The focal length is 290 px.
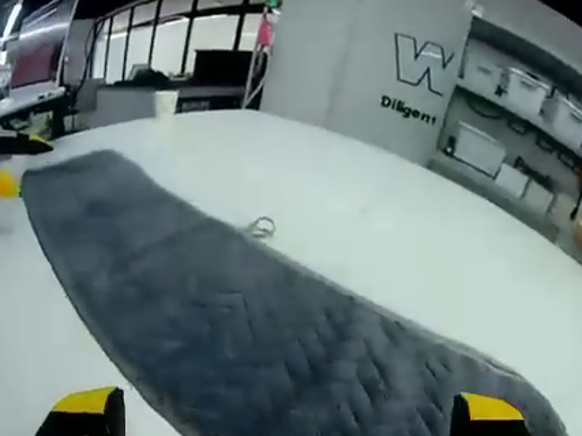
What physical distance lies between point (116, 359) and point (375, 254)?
27.2 centimetres

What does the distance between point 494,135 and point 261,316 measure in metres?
2.629

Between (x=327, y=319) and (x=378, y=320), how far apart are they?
0.044 metres

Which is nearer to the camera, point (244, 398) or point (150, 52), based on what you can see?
point (244, 398)

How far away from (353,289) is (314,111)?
8.660ft

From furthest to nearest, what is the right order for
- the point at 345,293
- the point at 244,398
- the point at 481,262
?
the point at 481,262 → the point at 345,293 → the point at 244,398

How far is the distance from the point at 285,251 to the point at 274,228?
0.043 meters

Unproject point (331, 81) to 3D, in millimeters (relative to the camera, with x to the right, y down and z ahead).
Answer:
(387, -1305, 2492)

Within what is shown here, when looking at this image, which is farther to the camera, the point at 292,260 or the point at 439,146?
the point at 439,146

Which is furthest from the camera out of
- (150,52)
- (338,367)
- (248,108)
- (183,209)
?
(150,52)

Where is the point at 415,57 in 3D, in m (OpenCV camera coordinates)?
(1.095, -1.474, 2.125)

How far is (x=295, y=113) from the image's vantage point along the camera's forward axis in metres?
2.702

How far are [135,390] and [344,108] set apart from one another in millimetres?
2741

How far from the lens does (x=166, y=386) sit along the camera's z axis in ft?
0.430

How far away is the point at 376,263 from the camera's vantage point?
0.972 ft

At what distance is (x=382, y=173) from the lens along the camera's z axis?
2.101 ft

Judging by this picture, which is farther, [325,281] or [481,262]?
[481,262]

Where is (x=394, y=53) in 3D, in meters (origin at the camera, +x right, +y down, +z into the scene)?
(0.929, -1.523, 2.194)

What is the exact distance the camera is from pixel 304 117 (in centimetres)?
269.5

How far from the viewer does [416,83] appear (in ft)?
7.227

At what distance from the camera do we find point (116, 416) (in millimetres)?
68

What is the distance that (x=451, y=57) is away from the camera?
1953 mm

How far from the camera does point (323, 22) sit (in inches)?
90.17
